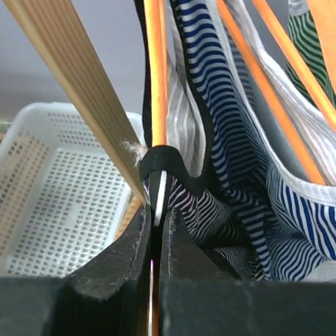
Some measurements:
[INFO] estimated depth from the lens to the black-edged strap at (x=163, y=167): 14.8 cm
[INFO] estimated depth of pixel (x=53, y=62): 29.0 cm
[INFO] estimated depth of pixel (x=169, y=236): 10.7 cm
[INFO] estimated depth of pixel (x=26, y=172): 67.9 cm
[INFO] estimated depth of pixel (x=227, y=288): 3.3 cm
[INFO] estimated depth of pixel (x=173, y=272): 8.1 cm
